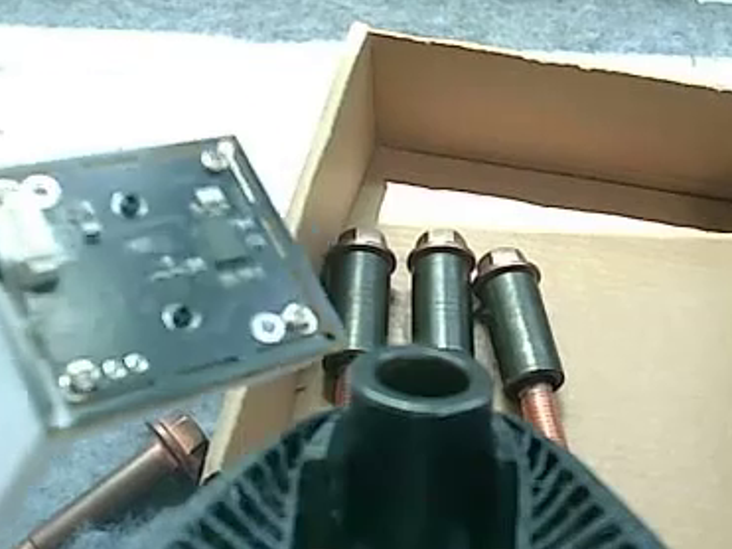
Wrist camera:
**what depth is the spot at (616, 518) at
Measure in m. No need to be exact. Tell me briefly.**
About 0.10 metres.

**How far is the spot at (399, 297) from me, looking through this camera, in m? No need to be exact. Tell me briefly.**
Roughly 0.27 metres from the viewpoint.

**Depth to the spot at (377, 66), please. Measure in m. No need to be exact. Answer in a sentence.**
That's 0.28 metres.

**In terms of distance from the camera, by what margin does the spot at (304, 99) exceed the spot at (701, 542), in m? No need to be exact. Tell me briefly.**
0.10 metres more distance.

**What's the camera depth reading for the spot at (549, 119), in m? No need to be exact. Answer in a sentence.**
The spot at (549, 119) sits about 0.29 metres away.

